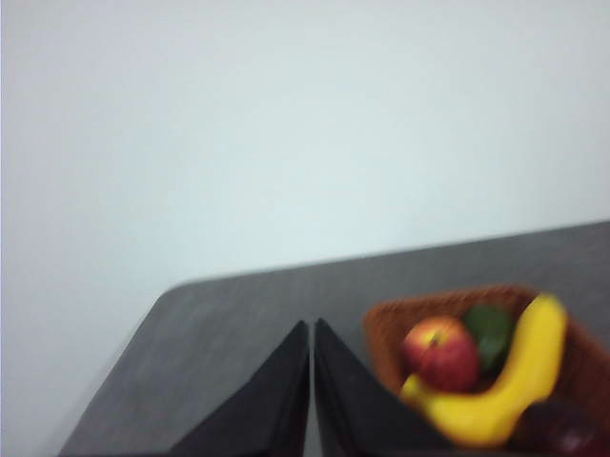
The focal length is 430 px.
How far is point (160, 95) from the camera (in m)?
0.65
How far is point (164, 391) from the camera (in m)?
0.50
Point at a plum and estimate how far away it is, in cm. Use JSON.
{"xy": [565, 429], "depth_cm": 29.0}
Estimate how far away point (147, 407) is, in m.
0.48
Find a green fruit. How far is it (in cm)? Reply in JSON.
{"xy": [489, 330], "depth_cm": 41.8}
